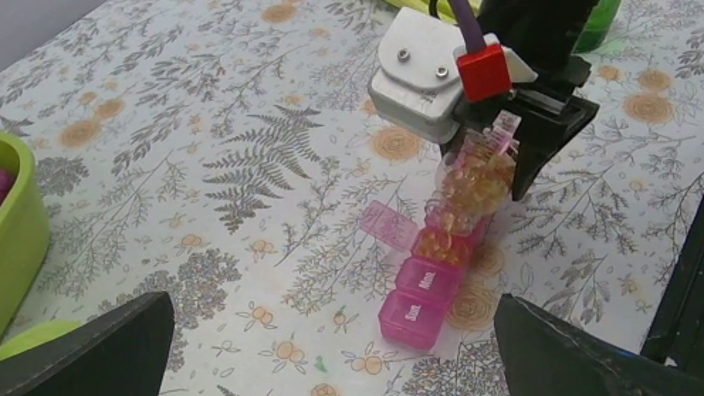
Q1. How far is the pink pill box at <409, 320> from the end effector fingertips?
A1. 21.3 cm

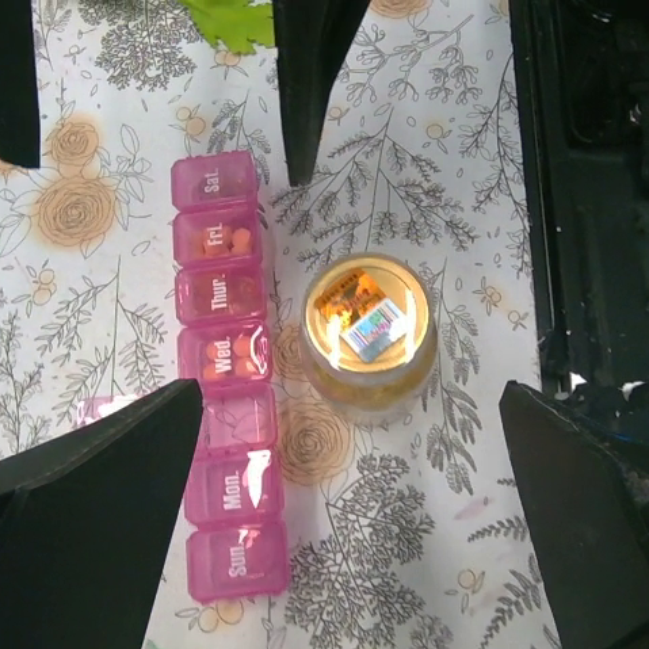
Q2. How far is the lid at <369, 321> from the end effector fingertips?
A2. 2.2 cm

